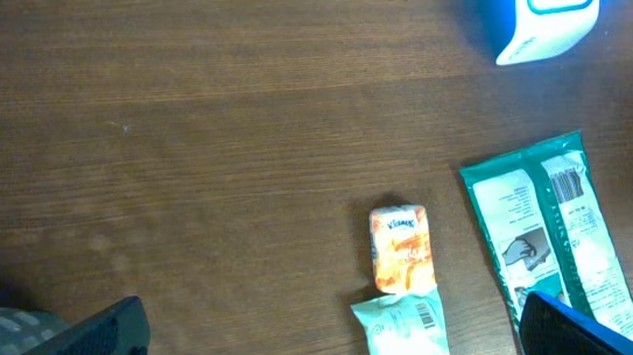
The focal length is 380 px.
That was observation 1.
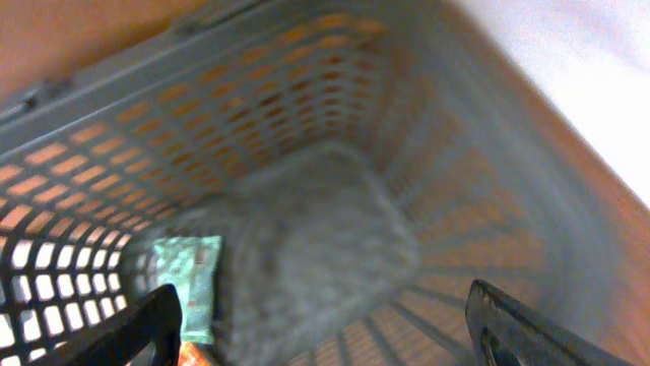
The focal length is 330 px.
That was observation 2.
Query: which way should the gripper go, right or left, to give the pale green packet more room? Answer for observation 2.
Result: right
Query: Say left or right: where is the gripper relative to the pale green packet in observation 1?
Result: left
